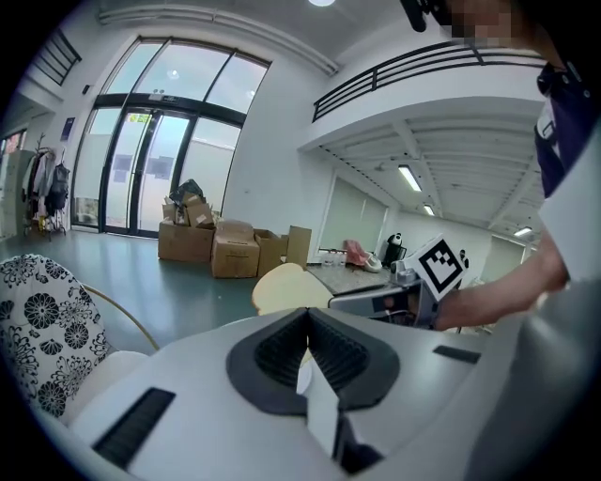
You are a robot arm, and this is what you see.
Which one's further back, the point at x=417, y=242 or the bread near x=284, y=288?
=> I'd go with the point at x=417, y=242.
